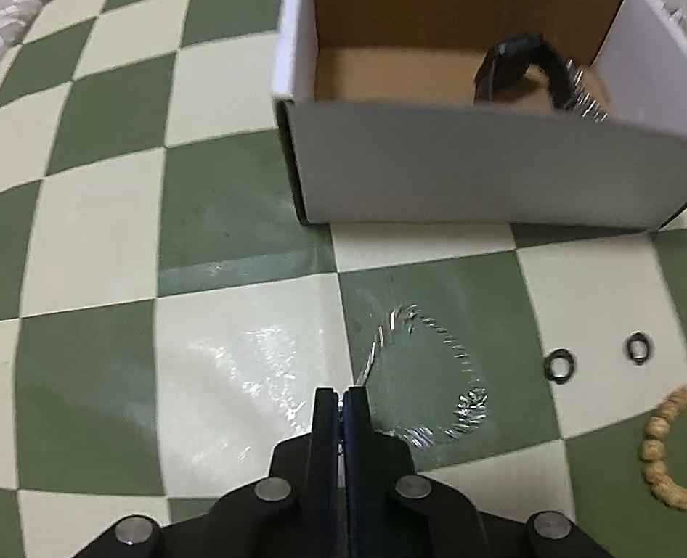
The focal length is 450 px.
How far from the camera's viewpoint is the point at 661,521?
0.13 m

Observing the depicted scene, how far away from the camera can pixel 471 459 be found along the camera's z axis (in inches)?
5.86

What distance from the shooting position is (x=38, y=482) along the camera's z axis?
14.2 centimetres

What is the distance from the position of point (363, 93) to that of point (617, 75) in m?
0.15

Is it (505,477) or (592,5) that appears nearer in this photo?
(505,477)

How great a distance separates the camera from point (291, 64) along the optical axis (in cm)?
12.4

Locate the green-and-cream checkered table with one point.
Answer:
(99, 298)

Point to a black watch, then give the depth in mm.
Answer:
(518, 66), 194 mm

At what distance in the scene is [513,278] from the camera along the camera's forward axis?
176 millimetres

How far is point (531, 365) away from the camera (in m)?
0.16

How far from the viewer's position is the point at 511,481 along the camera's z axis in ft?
0.47

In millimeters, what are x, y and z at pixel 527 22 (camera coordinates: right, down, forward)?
(102, -142, 202)

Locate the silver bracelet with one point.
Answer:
[433, 371]

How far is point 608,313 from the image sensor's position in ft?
0.55

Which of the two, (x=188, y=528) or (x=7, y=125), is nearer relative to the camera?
(x=188, y=528)

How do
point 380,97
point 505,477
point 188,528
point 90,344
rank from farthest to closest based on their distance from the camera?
point 380,97 → point 90,344 → point 505,477 → point 188,528

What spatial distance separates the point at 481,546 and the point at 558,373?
11.8cm

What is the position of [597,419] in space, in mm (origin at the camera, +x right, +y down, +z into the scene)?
(102, 56, 152)

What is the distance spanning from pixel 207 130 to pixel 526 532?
211 mm

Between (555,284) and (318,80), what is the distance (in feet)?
0.50
